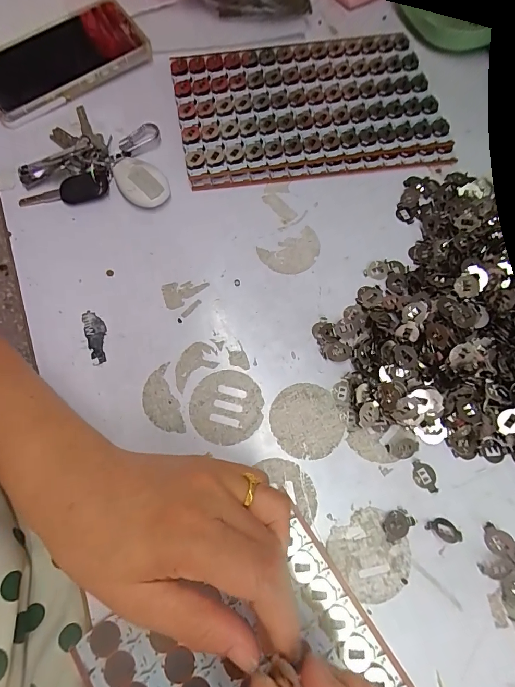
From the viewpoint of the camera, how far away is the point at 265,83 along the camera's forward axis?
1.162 feet

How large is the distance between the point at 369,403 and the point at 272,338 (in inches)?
3.41

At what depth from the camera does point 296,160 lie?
0.333 m

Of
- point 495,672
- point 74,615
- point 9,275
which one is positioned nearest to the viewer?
point 495,672

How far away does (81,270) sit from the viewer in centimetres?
30.6

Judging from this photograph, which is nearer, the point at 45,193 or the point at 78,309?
the point at 78,309

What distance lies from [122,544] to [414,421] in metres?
0.204

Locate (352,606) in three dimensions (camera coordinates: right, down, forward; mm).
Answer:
(59, 165, 231)

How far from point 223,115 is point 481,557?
41.0 centimetres

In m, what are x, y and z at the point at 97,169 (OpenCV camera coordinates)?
(-0.144, -0.156, 0.331)

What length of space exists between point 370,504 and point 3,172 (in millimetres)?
419

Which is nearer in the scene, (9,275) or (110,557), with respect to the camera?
(110,557)

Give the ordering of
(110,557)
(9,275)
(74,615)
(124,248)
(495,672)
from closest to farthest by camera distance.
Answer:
1. (110,557)
2. (495,672)
3. (74,615)
4. (124,248)
5. (9,275)

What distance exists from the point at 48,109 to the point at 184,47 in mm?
146

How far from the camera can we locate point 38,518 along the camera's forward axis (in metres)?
0.180

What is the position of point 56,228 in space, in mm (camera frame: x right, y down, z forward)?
(-176, -101, 323)

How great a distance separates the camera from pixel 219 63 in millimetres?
359

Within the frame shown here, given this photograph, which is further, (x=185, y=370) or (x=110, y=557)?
(x=185, y=370)

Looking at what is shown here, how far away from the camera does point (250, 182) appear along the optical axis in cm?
33.4

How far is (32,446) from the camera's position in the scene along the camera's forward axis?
19.4cm

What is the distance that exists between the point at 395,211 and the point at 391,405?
0.577 feet

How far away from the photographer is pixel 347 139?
0.338m

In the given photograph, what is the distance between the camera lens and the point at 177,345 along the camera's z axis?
288 millimetres
